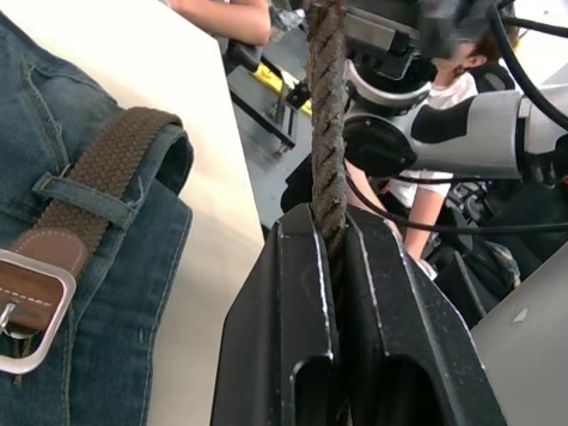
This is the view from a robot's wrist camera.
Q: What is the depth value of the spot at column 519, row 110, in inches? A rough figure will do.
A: 13 inches.
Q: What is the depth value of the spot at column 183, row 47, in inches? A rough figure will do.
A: 22 inches.
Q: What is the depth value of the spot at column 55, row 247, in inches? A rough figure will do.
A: 8 inches.
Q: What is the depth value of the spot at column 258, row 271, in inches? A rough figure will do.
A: 3 inches.
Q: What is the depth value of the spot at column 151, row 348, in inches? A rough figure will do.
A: 9 inches.
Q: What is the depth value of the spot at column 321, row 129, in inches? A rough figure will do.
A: 3 inches.
